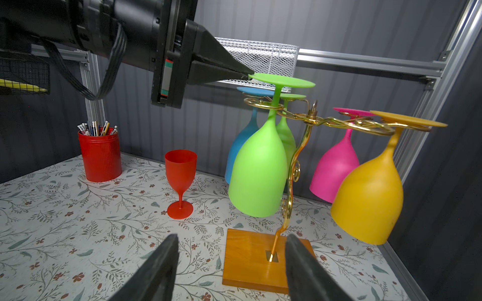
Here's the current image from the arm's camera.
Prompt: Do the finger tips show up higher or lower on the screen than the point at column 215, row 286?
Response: higher

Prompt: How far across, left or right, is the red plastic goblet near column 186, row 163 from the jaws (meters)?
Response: left: 0.108 meters

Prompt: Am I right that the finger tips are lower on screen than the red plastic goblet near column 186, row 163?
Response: yes

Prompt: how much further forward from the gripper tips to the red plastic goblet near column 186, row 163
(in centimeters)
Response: roughly 29.5 centimeters

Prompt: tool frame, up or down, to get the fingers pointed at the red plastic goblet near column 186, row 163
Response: down

